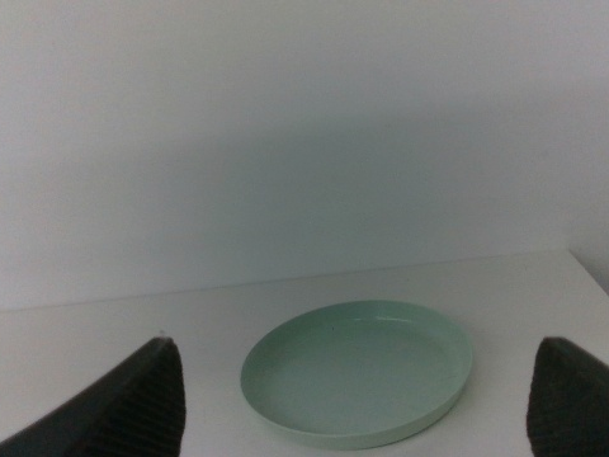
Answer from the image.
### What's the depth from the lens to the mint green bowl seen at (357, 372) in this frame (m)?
0.470 m.

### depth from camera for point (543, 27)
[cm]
56.0 cm.

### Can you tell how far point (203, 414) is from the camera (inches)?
17.7 in.

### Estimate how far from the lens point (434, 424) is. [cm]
39.8 cm.

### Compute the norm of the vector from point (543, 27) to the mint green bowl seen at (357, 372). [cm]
37.9 cm.

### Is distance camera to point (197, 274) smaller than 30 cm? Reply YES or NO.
NO.

